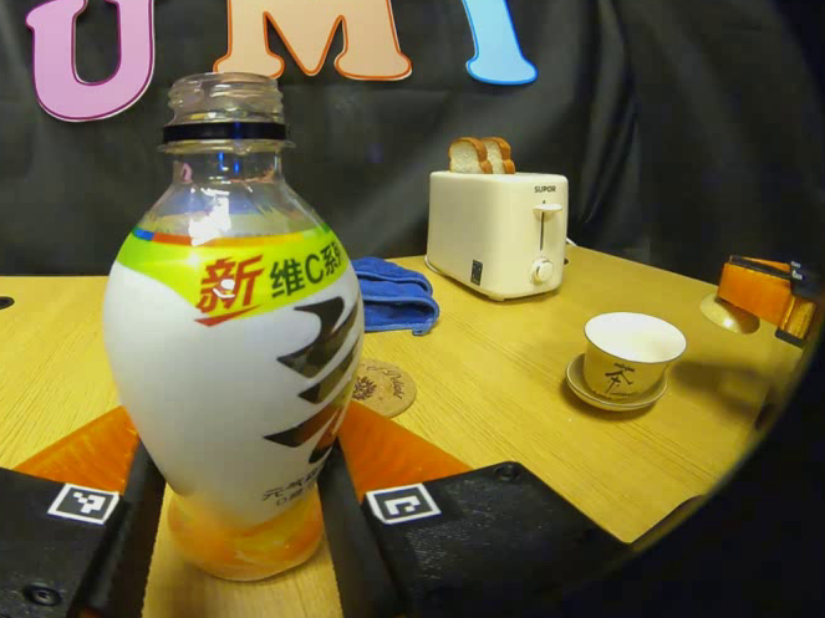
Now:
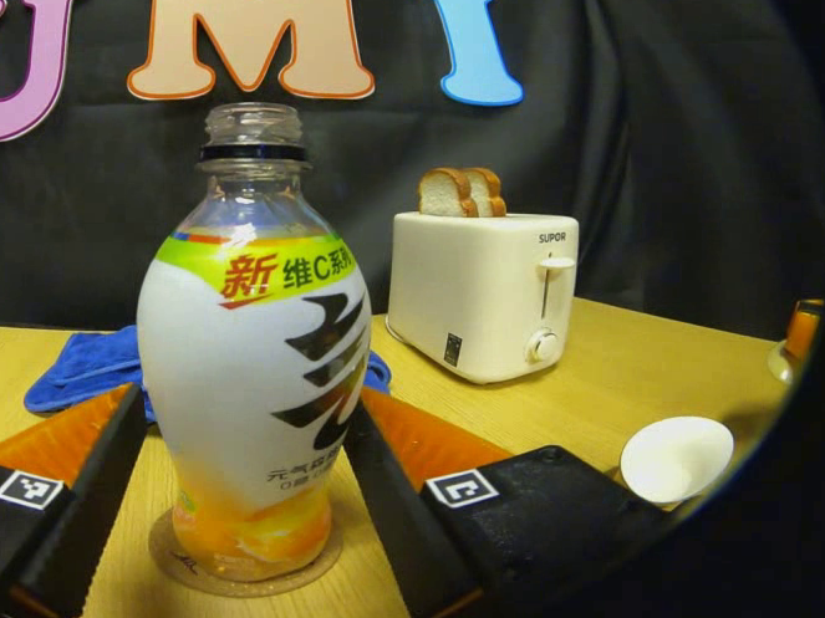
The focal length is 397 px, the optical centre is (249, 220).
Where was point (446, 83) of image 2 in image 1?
[470, 66]
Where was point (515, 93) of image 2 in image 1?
[530, 73]
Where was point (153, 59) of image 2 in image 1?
[233, 50]
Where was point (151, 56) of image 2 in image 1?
[230, 48]
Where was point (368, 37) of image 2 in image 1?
[405, 28]
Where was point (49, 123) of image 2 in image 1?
[141, 104]
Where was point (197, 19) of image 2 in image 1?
[266, 16]
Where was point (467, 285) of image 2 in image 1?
[484, 224]
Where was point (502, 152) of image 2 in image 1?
[519, 122]
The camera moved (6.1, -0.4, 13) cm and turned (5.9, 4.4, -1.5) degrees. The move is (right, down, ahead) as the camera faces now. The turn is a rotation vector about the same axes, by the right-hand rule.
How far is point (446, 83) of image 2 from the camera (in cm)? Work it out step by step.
Same point in image 1: (470, 66)
Lens distortion: too large to triangulate
Depth ≈ 55.6 cm
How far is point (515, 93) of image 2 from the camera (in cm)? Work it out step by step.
Same point in image 1: (530, 73)
Lens distortion: too large to triangulate
Depth ≈ 56.9 cm
